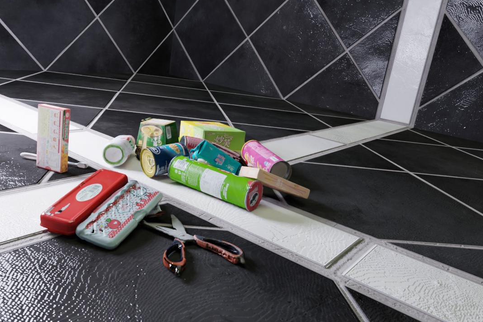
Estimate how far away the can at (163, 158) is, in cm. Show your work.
Edge pixels: (140, 164), (189, 152)
Actual span across the line of sight ≈ 12.9 cm
Span in the image = √((189 − 140)² + (164 − 152)²) = 50 px
Focal length ≈ 420 px
Distance from the camera = focal length × actual span / span in the image = 420 × 12.9 / 50 = 108.4 cm
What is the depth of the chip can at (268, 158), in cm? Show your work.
Edge pixels: (241, 151), (291, 169)
Actual span across the line of sight ≈ 15.8 cm
Span in the image = √((291 − 241)² + (169 − 151)²) = 53 px
Distance from the camera = focal length × actual span / span in the image = 420 × 15.8 / 53 = 125.2 cm
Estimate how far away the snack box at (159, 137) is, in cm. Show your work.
Edge pixels: (136, 139), (178, 139)
Actual span across the line of sight ≈ 12.4 cm
Span in the image = 178 − 136 = 42 px
Distance from the camera = focal length × actual span / span in the image = 420 × 12.4 / 42 = 124.0 cm
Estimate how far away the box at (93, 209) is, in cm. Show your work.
Edge pixels: (40, 224), (162, 195)
Actual span across the line of sight ≈ 23.6 cm
Span in the image = √((162 − 40)² + (224 − 195)²) = 125 px
Distance from the camera = focal length × actual span / span in the image = 420 × 23.6 / 125 = 79.3 cm
